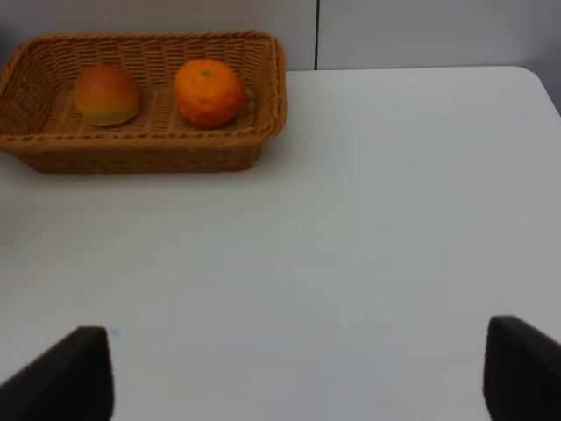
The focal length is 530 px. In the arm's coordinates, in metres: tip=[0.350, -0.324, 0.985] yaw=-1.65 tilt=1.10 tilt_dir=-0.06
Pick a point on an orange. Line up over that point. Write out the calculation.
Orange: pixel (208, 92)
Where the gripper would land: below the picture
Error right in the picture ≈ -0.083 m
Error up in the picture ≈ 0.388 m
Picture right, in the arm's axes = (cos(yaw), sin(yaw)) = (cos(-1.65), sin(-1.65)) = (-0.079, -0.997)
Picture up, in the arm's axes = (-sin(yaw), cos(yaw)) = (0.997, -0.079)
Move = error right * picture right + error up * picture up = -0.083 * (-0.079, -0.997) + 0.388 * (0.997, -0.079) = (0.393, 0.052) m
Goal = tip + move = (0.350, -0.324) + (0.393, 0.052) = (0.743, -0.272) m
Length of the move = sqrt(0.393^2 + 0.052^2) = 0.396 m
Already lined up (within 0.02 m)? 0.396 >= 0.02, so no
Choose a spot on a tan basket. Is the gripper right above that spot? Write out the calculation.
Tan basket: pixel (263, 132)
Where the gripper would land: below the picture
Error right in the picture ≈ -0.025 m
Error up in the picture ≈ 0.315 m
Picture right, in the arm's axes = (cos(yaw), sin(yaw)) = (cos(-1.65), sin(-1.65)) = (-0.079, -0.997)
Picture up, in the arm's axes = (-sin(yaw), cos(yaw)) = (0.997, -0.079)
Move = error right * picture right + error up * picture up = -0.025 * (-0.079, -0.997) + 0.315 * (0.997, -0.079) = (0.316, 0.000) m
Goal = tip + move = (0.350, -0.324) + (0.316, 0.000) = (0.666, -0.324) m
Length of the move = sqrt(0.316^2 + 0.000^2) = 0.316 m
Lined up (within 0.02 m)? 0.316 >= 0.02, so no
